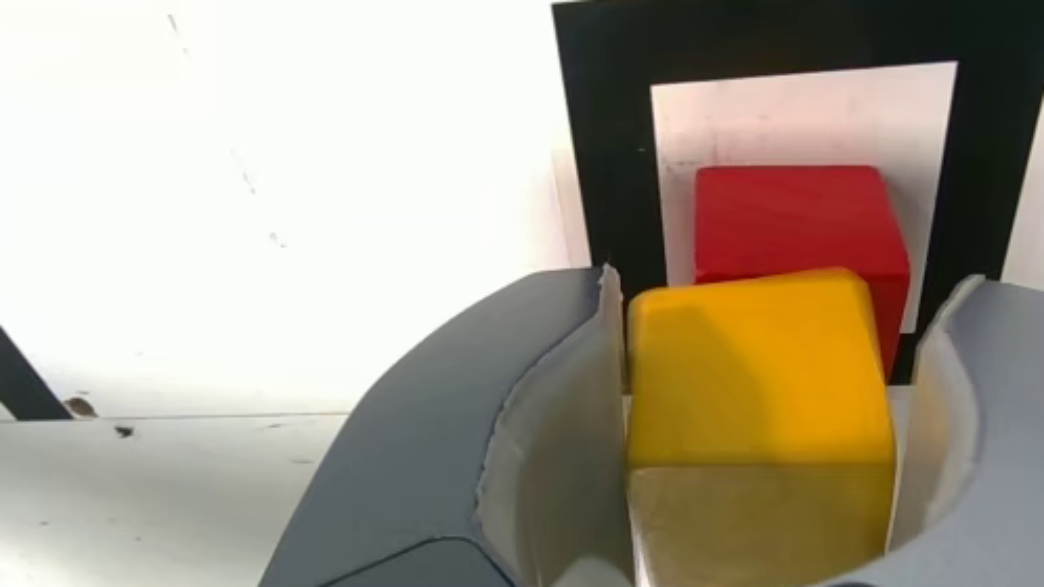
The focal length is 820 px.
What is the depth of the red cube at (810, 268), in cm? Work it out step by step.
Actual size ~ 3.9 cm
Endpoints: (694, 268), (908, 268)
Apparent size = 908 - 694 = 214 px
Depth = focal length * actual size / apparent size = 820 * 3.9 / 214 = 14.9 cm
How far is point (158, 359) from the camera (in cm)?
23.1
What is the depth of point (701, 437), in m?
0.116
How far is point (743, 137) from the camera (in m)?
0.175
